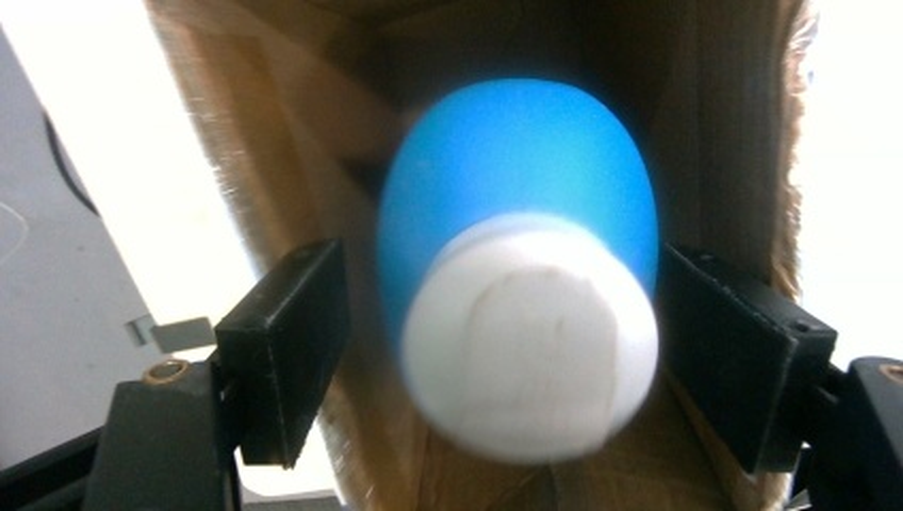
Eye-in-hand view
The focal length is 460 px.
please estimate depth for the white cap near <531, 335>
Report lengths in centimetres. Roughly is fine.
Depth: 6 cm.
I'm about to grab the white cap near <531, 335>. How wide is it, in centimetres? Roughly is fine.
It measures about 3 cm.
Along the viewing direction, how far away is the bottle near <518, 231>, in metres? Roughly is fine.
Depth: 0.06 m.
